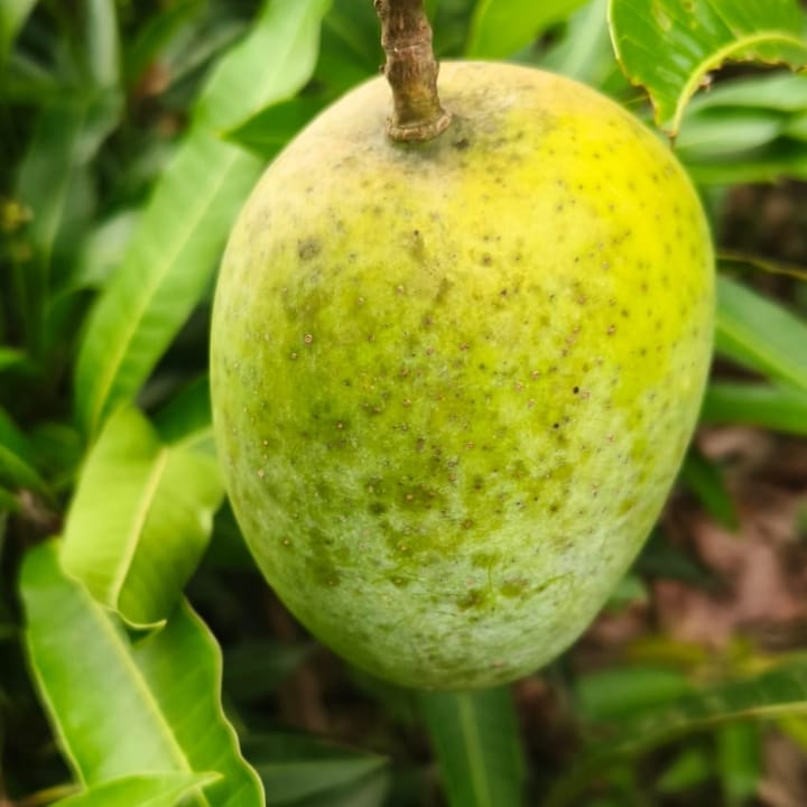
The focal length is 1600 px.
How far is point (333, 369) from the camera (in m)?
0.290
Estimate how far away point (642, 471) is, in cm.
30.9
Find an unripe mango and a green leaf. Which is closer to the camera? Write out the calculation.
Unripe mango: at (462, 372), depth ≈ 28.5 cm
Green leaf: at (140, 519), depth ≈ 33.7 cm
Compare the depths: 28.5 < 33.7
Closer to the camera: unripe mango
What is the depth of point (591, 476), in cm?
29.9
